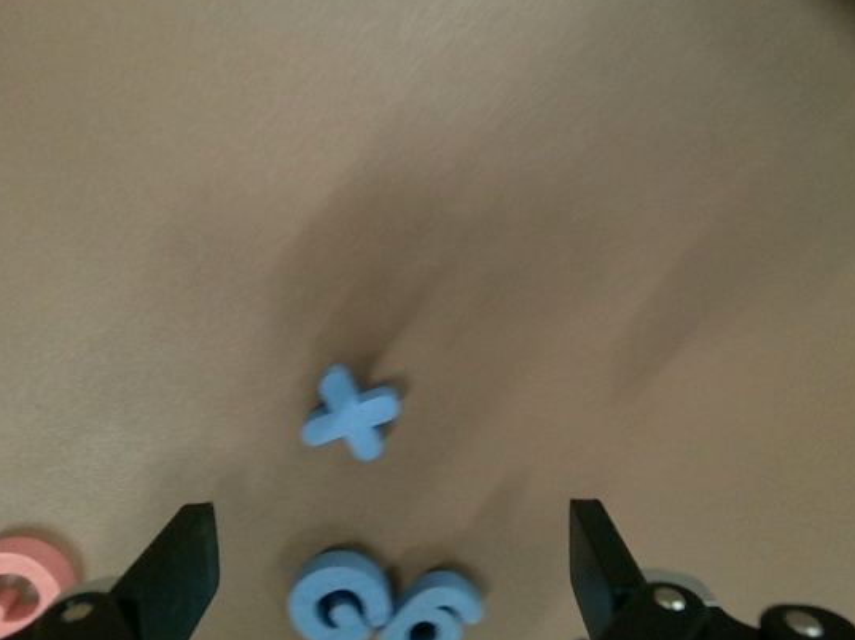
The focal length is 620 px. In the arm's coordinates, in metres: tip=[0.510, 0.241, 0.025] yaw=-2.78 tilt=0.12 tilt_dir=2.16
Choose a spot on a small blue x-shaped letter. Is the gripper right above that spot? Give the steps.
Small blue x-shaped letter: pixel (351, 414)
Spot straight below the gripper: (395, 455)
Offset right in the picture ≈ -0.013 m
Offset up in the picture ≈ 0.018 m
Picture right, in the arm's axes = (cos(yaw), sin(yaw)) = (cos(-2.78), sin(-2.78)) = (-0.935, -0.354)
Picture up, in the arm's axes = (-sin(yaw), cos(yaw)) = (0.354, -0.935)
Move = offset right × picture right + offset up × picture up = -0.013 × (-0.935, -0.354) + 0.018 × (0.354, -0.935) = (0.019, -0.012) m
Goal = tip + move = (0.510, 0.241) + (0.019, -0.012) = (0.529, 0.229) m
Distance to move = √(0.019² + (-0.012)²) = 0.022 m
Lined up (within 0.02 m)? 0.022 ≥ 0.02, so no
